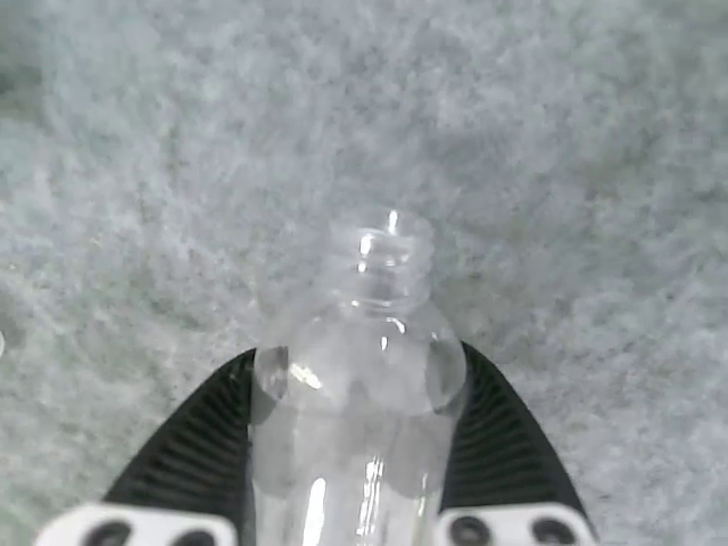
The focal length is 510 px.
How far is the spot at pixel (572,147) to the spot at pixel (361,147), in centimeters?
4.6 cm
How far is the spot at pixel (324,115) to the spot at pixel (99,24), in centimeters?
4.9 cm
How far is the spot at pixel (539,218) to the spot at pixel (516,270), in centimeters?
1.4 cm
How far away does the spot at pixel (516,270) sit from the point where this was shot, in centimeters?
12.5 cm
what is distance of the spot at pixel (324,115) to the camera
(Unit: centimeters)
11.1 cm
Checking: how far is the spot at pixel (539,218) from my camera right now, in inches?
4.7 in
